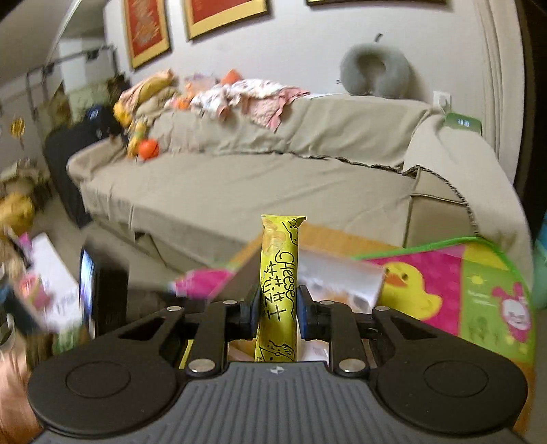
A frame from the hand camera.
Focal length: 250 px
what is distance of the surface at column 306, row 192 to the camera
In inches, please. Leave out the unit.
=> 33.7
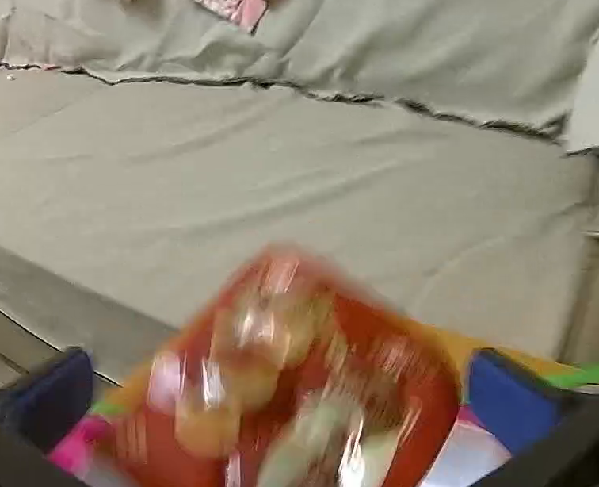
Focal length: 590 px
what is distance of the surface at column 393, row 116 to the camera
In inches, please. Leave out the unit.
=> 38.6
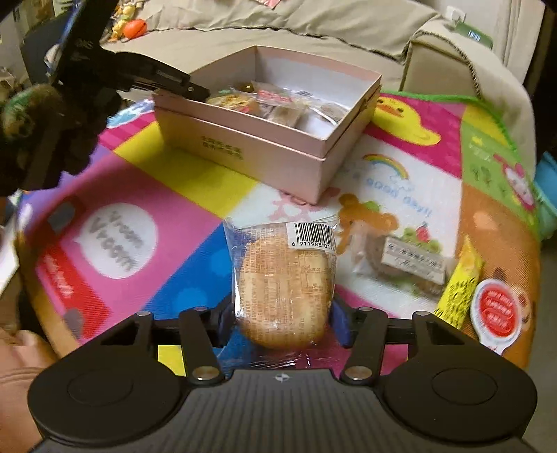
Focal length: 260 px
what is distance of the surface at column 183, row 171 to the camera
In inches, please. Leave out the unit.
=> 10.1
